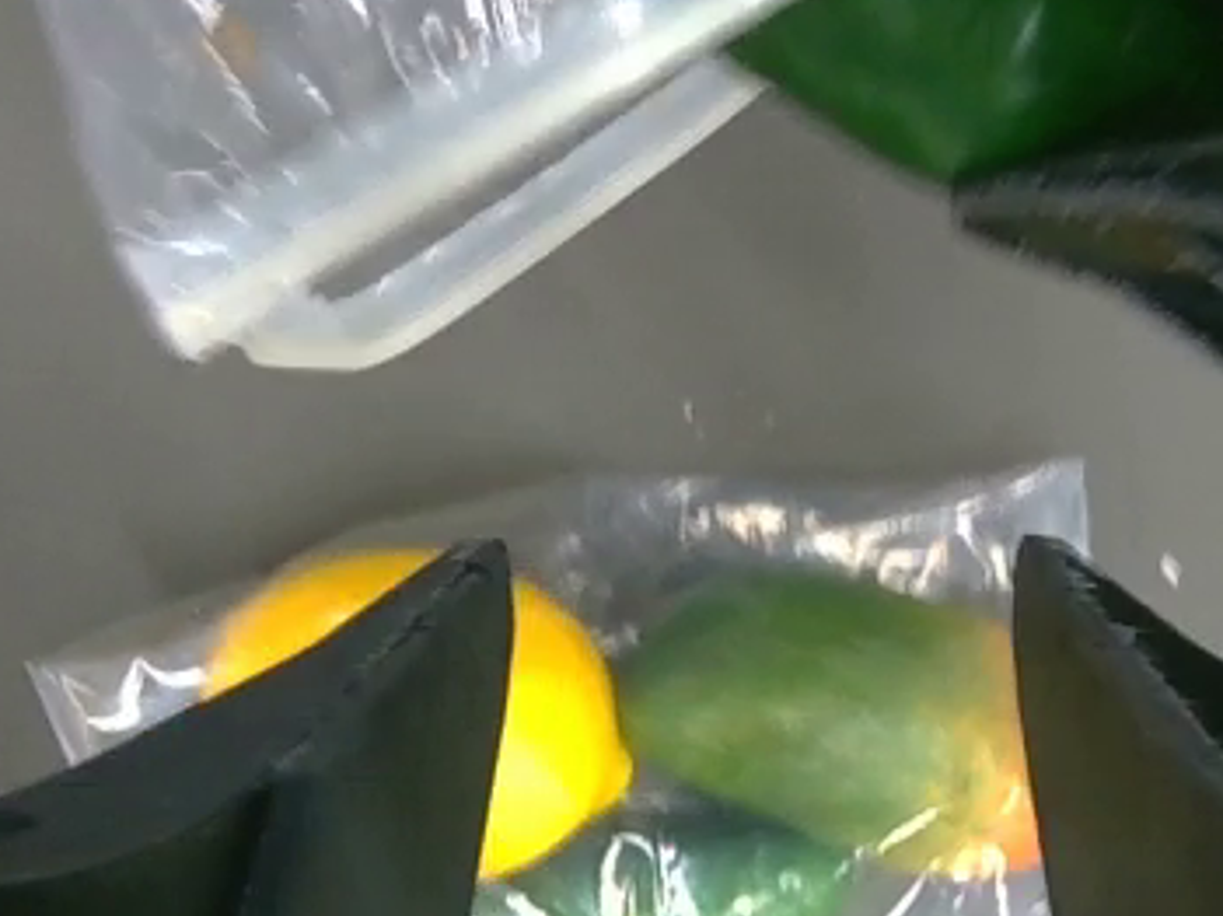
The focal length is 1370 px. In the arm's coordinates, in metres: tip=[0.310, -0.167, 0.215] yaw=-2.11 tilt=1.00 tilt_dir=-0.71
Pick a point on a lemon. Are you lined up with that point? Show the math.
Lemon: at (564, 760)
Spot straight below the gripper: (580, 559)
Error right in the image ≈ -0.007 m
Error up in the image ≈ -0.041 m
Image right, in the arm's axes = (cos(yaw), sin(yaw)) = (cos(-2.11), sin(-2.11)) = (-0.513, -0.858)
Image up, in the arm's axes = (-sin(yaw), cos(yaw)) = (0.858, -0.513)
Move = error right × image right + error up × image up = -0.007 × (-0.513, -0.858) + (-0.041) × (0.858, -0.513) = (-0.032, 0.027) m
Goal = tip + move = (0.310, -0.167) + (-0.032, 0.027) = (0.278, -0.140) m
Length of the move = √((-0.032)² + 0.027²) = 0.042 m
Lined up (within 0.02 m)? 0.042 ≥ 0.02, so no
